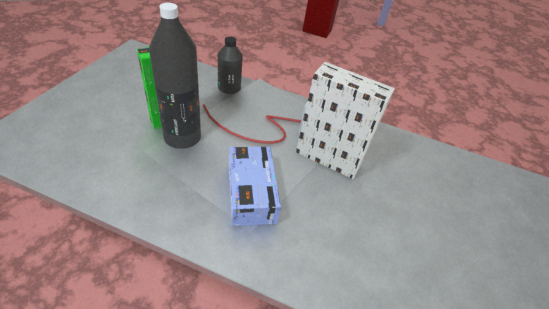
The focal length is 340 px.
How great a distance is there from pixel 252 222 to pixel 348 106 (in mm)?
295

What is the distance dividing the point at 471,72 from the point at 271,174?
7.981 ft

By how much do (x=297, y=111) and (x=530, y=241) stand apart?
60.6 cm

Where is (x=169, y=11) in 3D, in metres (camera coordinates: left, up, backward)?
(0.182, 0.248, -0.586)

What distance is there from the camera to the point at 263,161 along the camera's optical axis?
0.709 meters

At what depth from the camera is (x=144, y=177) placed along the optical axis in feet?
2.360

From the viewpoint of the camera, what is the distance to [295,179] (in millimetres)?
761

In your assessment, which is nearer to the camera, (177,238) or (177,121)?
(177,238)

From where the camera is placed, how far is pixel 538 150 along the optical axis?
195.4 cm

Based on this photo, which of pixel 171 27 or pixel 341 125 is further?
pixel 341 125

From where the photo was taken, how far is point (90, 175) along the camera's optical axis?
0.707 m

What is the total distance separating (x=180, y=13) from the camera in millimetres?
2622

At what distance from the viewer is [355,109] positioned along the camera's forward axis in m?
0.666

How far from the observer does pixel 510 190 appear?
2.682 feet

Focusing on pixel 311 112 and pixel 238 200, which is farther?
pixel 311 112

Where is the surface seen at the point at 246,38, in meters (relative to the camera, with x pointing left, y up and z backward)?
(0.204, 0.848, -2.473)

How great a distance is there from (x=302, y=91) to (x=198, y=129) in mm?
1387
